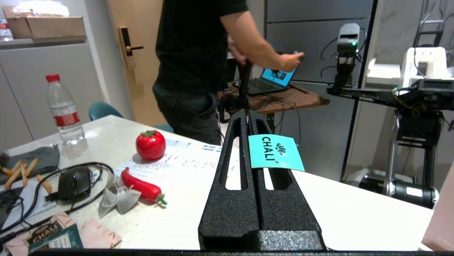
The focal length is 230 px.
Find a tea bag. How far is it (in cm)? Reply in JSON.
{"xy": [120, 196], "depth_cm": 44.7}
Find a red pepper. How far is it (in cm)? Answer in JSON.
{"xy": [151, 195], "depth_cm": 44.7}
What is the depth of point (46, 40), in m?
1.544
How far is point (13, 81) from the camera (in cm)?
144.3
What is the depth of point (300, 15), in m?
1.414
